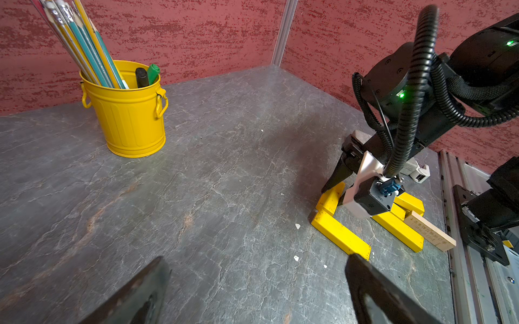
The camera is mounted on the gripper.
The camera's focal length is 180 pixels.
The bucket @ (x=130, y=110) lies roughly 27.1 cm from the fingertips.
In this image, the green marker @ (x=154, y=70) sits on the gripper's left.
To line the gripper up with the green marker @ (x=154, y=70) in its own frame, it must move 7.8 cm up.
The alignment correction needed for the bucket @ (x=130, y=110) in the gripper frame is 18.1 cm to the left and 3.0 cm up.
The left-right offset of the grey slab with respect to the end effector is 7.8 cm to the left.
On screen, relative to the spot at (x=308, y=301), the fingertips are higher.
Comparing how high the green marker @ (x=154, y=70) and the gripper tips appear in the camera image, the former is higher.
